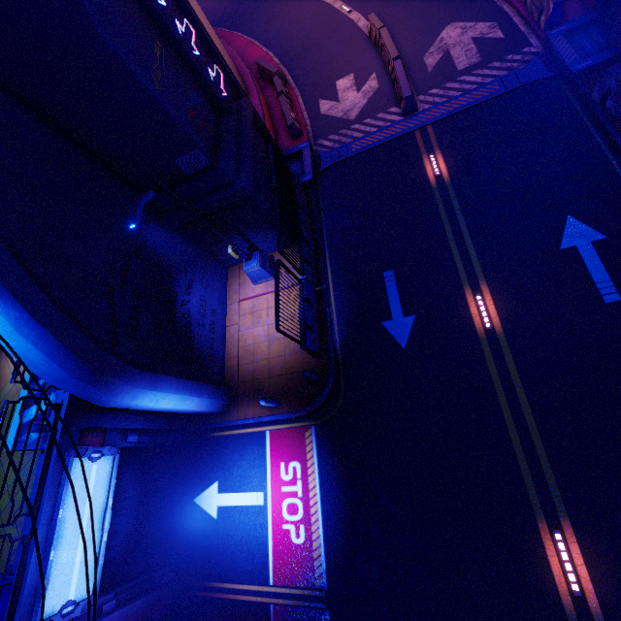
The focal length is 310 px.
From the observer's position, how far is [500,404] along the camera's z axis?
859cm

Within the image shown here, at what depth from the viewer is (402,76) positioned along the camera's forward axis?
1322 centimetres

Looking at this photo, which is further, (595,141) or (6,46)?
(595,141)

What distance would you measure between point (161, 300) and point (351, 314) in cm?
655

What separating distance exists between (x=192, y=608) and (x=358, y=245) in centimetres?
1365

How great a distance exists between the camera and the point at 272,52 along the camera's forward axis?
19.8 m

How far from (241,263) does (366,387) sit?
7932 mm

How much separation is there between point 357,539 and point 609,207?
39.9ft

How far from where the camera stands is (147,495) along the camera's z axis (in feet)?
35.8

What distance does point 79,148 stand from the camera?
347 inches

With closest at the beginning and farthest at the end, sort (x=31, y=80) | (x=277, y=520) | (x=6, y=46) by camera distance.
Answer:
(x=6, y=46) < (x=31, y=80) < (x=277, y=520)

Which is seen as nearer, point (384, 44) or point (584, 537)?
point (584, 537)

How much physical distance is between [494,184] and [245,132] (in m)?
8.82

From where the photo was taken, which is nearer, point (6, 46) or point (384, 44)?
point (6, 46)

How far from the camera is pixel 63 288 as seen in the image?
24.8ft

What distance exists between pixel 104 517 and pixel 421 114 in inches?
708

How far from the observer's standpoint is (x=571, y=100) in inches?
423

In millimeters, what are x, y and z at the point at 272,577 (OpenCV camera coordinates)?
(-1160, 8091, 9398)

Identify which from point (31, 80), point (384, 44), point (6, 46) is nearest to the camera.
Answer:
point (6, 46)

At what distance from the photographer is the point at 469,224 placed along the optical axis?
10.7 meters

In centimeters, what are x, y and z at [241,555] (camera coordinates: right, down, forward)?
(-223, 788, 998)

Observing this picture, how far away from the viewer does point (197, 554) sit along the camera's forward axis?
416 inches

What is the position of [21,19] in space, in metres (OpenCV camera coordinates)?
(-5.85, -5.89, 6.29)
